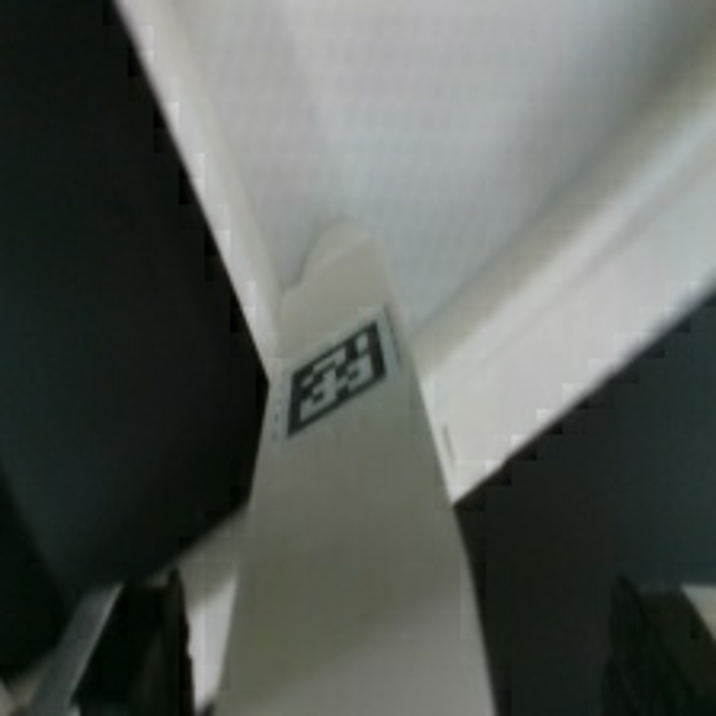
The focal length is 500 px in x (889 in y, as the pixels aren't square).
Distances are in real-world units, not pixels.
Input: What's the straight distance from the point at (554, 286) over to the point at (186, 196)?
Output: About 12cm.
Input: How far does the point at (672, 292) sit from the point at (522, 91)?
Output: Around 6cm, point to point.
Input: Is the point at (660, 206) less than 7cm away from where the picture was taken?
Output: No.
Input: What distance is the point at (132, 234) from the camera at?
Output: Maybe 18cm.
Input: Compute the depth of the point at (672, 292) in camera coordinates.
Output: I'd say 16cm.
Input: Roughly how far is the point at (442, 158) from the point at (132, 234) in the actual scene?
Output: ~11cm
